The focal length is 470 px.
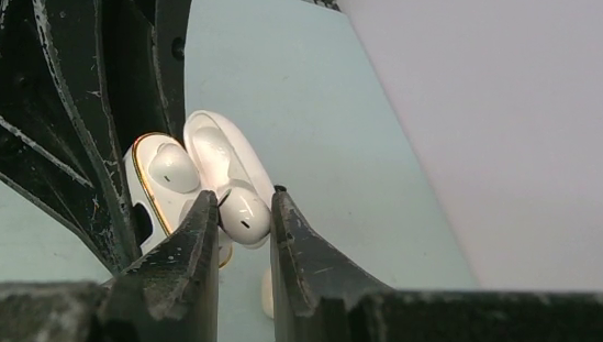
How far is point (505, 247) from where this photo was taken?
28.30 inches

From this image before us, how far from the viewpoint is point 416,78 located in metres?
0.833

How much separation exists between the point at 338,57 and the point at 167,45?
0.697 metres

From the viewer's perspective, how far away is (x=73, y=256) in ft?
1.309

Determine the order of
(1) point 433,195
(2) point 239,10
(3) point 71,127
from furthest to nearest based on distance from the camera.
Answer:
(1) point 433,195
(2) point 239,10
(3) point 71,127

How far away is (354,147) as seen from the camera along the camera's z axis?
73.1cm

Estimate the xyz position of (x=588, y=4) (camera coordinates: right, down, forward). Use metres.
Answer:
(0.366, -0.214, 0.637)

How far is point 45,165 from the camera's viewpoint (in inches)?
6.66

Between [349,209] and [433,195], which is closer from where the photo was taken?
[349,209]

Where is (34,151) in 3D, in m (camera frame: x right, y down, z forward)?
(-0.101, -0.007, 0.168)

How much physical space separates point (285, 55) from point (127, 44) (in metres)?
0.593

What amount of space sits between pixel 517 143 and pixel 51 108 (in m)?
0.674

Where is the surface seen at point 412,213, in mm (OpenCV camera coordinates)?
(163, 63, 735)

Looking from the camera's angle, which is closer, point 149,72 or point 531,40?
point 149,72

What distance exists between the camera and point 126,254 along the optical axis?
0.159m

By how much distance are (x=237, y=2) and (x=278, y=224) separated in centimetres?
69.9

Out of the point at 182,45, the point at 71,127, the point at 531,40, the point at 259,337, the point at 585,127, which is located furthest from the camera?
the point at 531,40

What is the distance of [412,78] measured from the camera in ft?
2.749

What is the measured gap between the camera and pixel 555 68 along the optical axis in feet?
2.190

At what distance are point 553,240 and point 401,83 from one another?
0.346m

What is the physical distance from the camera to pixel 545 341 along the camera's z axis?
0.035m

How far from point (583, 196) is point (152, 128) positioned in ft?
2.056
